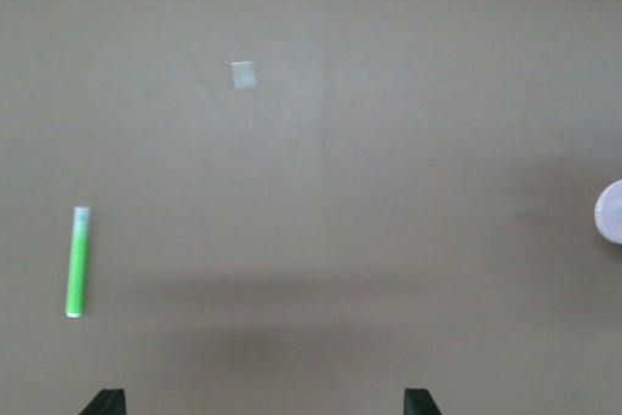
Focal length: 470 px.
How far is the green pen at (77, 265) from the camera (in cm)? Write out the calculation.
Physical span ≈ 13.3 cm
Edges: (74, 317), (81, 207)
Span in the image = √((81 − 74)² + (317 − 207)²) = 110 px
Depth = focal length × physical span / span in the image = 470 × 13.3 / 110 = 56.8 cm
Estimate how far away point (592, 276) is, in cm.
58.3
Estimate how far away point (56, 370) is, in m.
0.571
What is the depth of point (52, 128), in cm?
54.3
